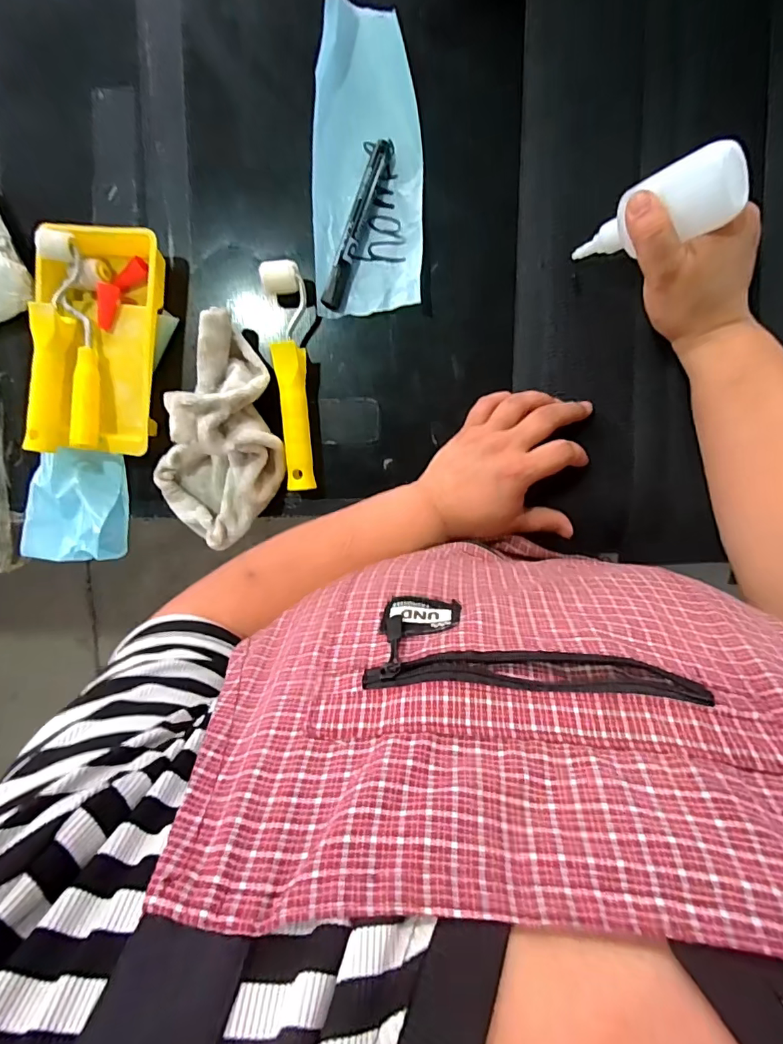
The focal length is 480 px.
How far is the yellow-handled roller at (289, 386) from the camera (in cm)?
43.5
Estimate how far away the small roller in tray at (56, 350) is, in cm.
44.4
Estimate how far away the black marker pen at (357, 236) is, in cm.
42.6
